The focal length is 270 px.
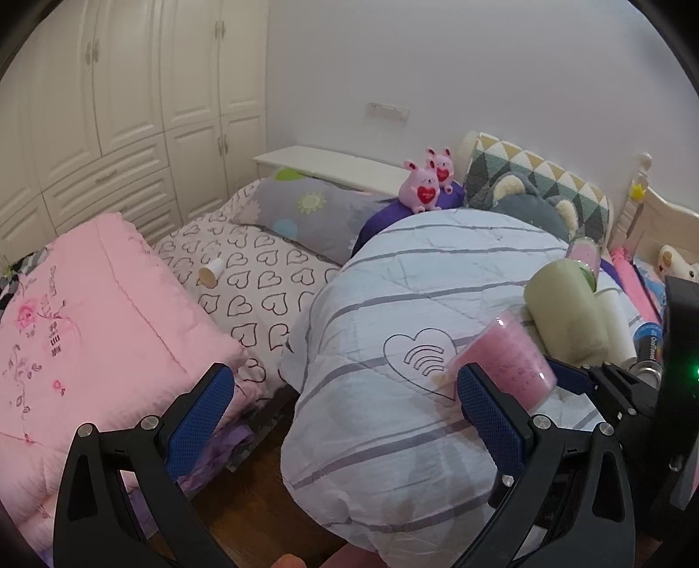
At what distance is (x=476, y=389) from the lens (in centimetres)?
9.0

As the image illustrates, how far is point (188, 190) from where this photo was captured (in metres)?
1.422

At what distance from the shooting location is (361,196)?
1.030 m

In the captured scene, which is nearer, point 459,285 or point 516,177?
point 459,285

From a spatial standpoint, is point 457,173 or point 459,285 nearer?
point 459,285

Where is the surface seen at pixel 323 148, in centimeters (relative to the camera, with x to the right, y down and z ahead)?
(-13.3, -87.0, 153.6)

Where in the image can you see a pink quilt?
(87,315)

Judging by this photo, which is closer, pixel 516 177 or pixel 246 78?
pixel 516 177

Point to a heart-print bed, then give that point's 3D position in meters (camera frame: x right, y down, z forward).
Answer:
(253, 280), at (-0.313, -0.024, 0.890)

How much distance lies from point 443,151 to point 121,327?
42.10 inches

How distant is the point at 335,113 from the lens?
134.9 centimetres

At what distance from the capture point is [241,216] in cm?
114.6

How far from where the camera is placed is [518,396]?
0.447ft

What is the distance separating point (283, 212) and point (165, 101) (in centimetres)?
104.0

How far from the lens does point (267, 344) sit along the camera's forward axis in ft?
2.332

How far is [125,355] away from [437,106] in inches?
57.72

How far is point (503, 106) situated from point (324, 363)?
1.286 m

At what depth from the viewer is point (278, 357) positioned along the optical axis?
26.95 inches

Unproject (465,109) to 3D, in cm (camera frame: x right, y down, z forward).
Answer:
(55.8, -82.0, 95.7)
